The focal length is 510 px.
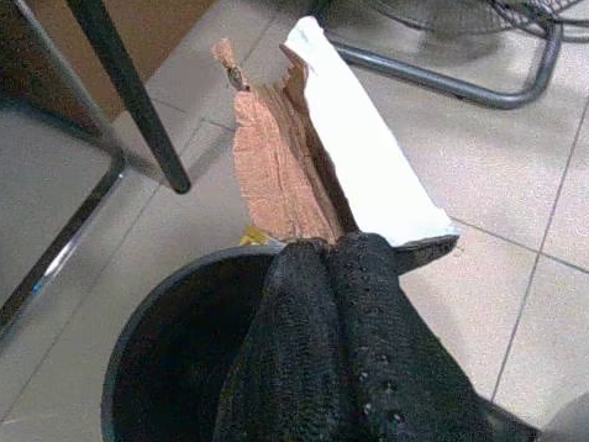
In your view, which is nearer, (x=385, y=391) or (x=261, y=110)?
(x=385, y=391)

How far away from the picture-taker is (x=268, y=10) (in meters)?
0.909

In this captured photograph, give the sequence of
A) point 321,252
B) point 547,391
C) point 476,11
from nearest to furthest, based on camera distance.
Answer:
point 321,252, point 547,391, point 476,11

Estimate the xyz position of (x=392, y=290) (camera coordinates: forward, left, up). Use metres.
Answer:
(0.073, -0.014, -0.010)

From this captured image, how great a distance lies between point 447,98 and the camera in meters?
0.818

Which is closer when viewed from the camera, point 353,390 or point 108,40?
point 353,390

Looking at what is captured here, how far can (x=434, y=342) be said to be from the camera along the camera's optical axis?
0.070 metres

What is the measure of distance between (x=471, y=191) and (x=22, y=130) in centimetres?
72.1

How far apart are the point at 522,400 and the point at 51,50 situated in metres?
0.694

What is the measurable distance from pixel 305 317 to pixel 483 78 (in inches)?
33.90

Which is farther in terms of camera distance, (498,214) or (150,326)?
(498,214)

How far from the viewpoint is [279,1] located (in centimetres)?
91.7

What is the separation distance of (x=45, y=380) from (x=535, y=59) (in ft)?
2.947

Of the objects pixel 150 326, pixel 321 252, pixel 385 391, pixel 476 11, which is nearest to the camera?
pixel 385 391

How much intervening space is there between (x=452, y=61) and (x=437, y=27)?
2.41 inches

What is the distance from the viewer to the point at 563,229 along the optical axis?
0.723 m

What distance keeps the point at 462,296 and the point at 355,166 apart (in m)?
0.617

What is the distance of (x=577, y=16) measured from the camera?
0.878 meters

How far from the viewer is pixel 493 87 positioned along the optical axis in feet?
2.710

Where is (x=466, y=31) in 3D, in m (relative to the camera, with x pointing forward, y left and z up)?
(0.848, -0.288, 0.318)

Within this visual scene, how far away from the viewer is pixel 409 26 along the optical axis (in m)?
0.791

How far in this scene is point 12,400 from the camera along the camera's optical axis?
25.09 inches

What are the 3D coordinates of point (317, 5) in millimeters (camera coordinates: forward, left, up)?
(888, -41, 380)
